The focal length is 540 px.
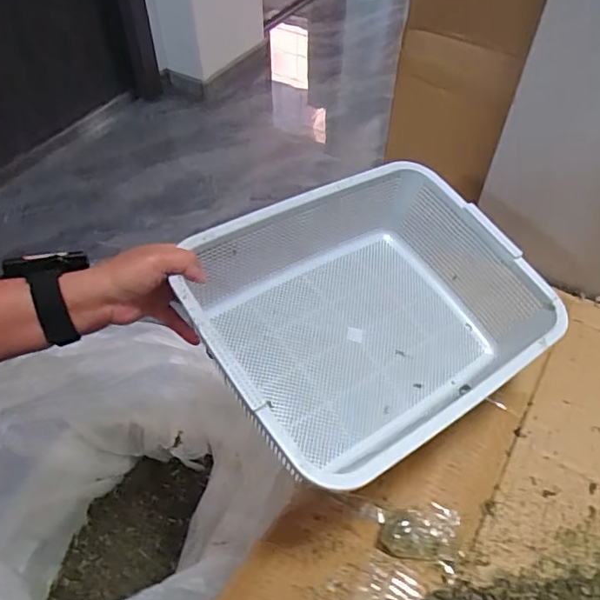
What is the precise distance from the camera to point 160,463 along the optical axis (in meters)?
1.04

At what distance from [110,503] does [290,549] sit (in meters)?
0.60

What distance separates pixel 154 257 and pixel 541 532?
46.2 centimetres

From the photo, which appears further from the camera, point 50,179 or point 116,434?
point 50,179

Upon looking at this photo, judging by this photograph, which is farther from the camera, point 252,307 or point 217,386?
point 217,386

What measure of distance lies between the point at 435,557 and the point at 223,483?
0.42 meters

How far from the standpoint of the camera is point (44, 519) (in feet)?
3.05

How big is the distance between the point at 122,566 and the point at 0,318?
0.63 metres

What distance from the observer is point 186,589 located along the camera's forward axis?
2.007 feet

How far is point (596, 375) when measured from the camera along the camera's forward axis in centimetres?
66.4

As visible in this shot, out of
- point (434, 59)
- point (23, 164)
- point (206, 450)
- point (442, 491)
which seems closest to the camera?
point (442, 491)

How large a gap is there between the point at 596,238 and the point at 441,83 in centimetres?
28.7

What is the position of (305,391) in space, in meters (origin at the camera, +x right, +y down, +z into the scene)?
(0.006, 0.092, 0.539)

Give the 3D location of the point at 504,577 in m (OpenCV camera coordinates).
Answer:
(0.195, 0.265, 0.513)

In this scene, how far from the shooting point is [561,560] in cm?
52.4

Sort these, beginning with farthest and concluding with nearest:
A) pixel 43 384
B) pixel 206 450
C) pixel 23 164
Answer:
pixel 23 164 → pixel 206 450 → pixel 43 384

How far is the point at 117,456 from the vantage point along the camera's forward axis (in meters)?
1.06

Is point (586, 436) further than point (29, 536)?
No

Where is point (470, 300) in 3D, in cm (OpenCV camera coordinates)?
(20.3, 0.0, 64.2)

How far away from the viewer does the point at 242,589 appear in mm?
509

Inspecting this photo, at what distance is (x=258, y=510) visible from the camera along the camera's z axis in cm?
74.1

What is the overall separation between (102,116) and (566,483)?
7.601 feet

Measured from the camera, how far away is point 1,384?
845 millimetres
